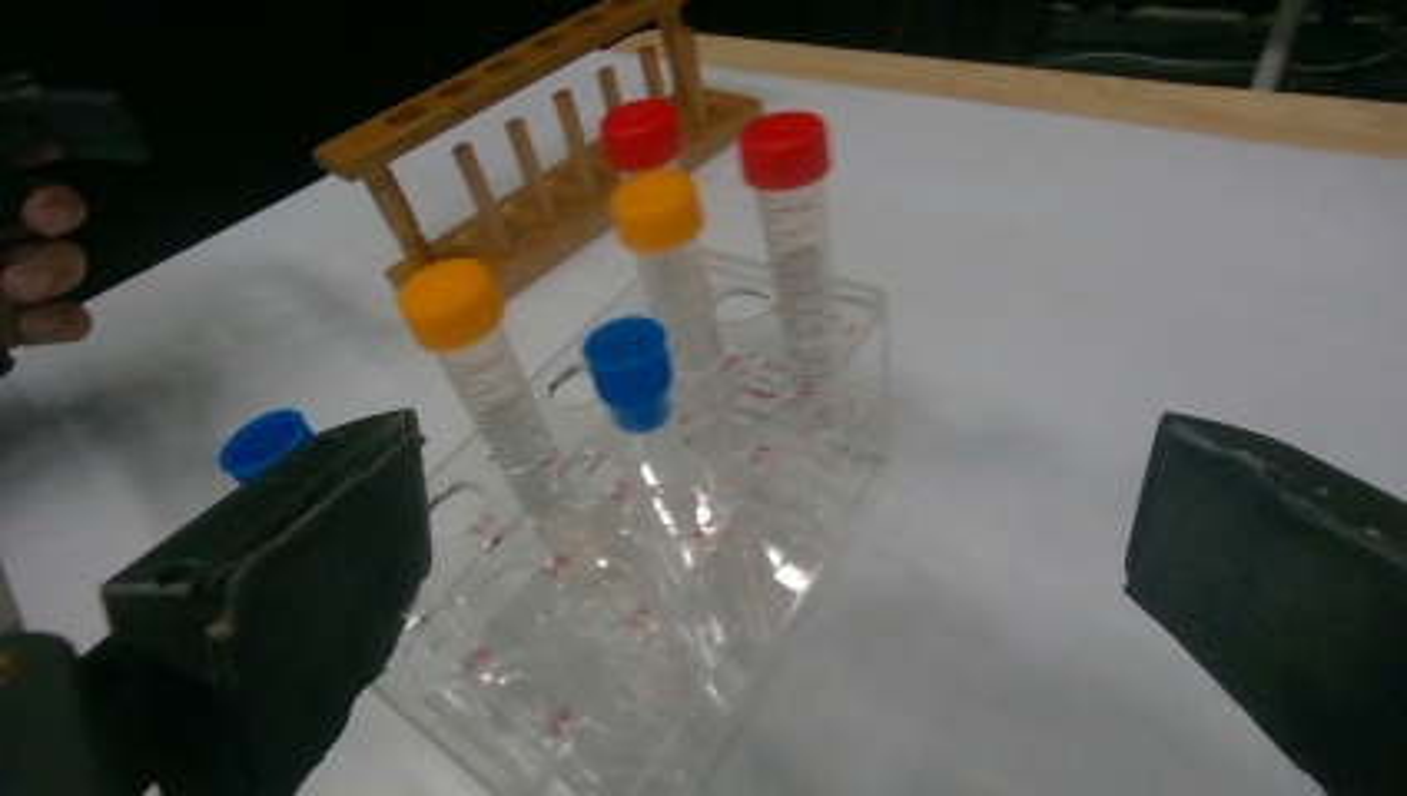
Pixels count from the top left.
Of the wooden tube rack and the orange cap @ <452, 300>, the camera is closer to the orange cap.
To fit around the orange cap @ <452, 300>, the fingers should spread 2 centimetres.
